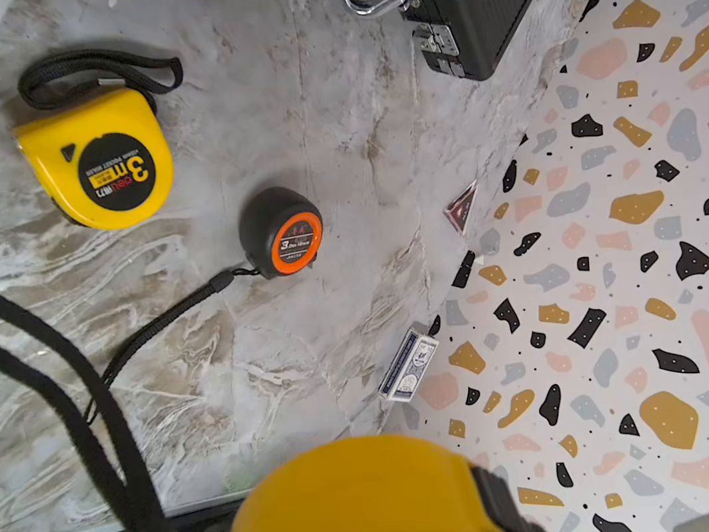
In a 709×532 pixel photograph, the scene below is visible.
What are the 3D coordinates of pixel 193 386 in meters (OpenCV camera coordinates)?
(-0.123, 0.087, 0.345)

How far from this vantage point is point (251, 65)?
0.933 feet

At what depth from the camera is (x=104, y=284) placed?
0.27 meters

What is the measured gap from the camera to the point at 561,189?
63.3 centimetres

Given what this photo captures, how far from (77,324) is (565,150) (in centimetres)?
62.3

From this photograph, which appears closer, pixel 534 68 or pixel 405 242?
pixel 405 242

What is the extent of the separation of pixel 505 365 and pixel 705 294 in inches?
10.13

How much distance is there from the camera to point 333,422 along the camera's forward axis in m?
0.52

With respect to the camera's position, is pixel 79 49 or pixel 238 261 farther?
pixel 238 261

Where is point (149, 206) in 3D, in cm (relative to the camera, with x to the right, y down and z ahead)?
(-10.6, -2.8, 24.2)

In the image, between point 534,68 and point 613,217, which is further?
point 613,217

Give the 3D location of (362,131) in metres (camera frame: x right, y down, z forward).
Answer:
(0.007, -0.101, 0.375)

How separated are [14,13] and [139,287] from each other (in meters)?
0.14

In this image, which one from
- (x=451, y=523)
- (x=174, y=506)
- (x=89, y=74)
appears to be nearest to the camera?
(x=451, y=523)

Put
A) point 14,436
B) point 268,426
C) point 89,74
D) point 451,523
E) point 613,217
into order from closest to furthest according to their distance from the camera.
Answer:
point 451,523 < point 89,74 < point 14,436 < point 268,426 < point 613,217

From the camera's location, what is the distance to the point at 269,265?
30.9 centimetres

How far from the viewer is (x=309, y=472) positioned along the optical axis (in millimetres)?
79

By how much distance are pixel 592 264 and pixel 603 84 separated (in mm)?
239

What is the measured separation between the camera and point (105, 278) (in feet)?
0.88

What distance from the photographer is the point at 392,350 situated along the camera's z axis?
561 mm

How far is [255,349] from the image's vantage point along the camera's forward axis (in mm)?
380

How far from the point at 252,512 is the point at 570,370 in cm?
60.1

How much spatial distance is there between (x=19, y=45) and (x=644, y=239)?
25.10 inches
